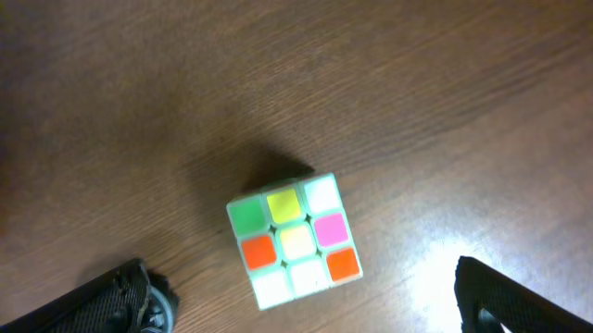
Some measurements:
### Current distance from fingertips to the colour cube at (289, 221), in m? Roughly is fine. Number only.
0.06

